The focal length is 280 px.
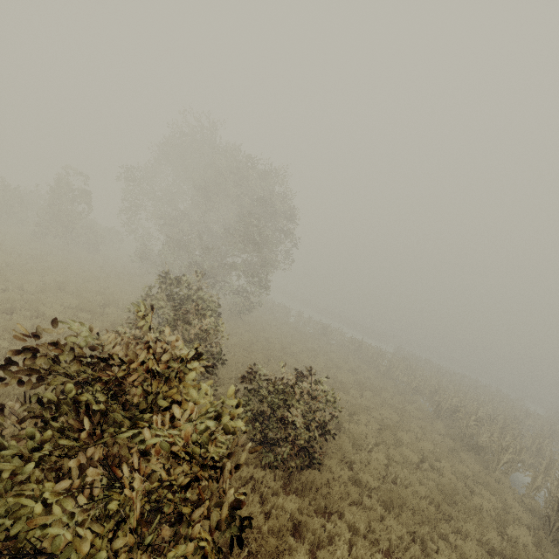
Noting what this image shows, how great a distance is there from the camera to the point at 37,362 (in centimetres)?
297

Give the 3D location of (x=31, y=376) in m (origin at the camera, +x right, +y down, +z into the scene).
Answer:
(-2.67, 1.04, 3.00)

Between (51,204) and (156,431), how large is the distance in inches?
1013

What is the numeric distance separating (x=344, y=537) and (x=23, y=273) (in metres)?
17.9

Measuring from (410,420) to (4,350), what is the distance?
16252 millimetres

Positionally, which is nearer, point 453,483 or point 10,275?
point 453,483

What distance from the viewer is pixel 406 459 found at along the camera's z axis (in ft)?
33.6

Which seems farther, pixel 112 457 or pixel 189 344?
pixel 189 344

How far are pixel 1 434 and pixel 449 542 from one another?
9.88 meters

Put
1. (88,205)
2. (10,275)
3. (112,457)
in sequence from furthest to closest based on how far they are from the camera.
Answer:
(88,205), (10,275), (112,457)

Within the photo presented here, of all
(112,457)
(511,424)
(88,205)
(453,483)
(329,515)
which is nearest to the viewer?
(112,457)

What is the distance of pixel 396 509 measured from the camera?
7203mm

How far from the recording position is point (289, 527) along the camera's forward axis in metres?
5.33

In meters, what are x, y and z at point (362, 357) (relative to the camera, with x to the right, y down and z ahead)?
(7.54, 7.06, 25.25)

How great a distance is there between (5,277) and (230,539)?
15.0m

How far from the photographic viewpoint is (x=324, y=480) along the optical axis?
22.4ft

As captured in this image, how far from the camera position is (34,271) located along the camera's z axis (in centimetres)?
1411

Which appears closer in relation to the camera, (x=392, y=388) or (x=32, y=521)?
(x=32, y=521)

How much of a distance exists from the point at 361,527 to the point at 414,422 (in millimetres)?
8540

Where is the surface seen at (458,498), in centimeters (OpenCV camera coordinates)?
(565, 692, 884)

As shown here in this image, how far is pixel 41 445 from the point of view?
2736 millimetres

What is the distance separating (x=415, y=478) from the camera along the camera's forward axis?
29.1 feet

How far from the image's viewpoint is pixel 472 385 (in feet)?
97.2
